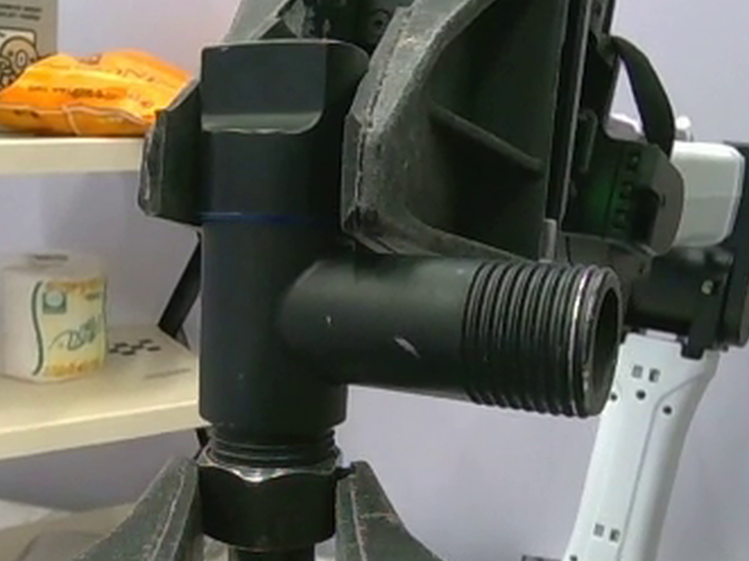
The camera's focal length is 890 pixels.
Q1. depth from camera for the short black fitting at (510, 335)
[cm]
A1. 11.5 centimeters

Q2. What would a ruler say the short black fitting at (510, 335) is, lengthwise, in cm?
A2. 4.8 centimeters

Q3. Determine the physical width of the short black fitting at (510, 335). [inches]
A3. 0.7 inches

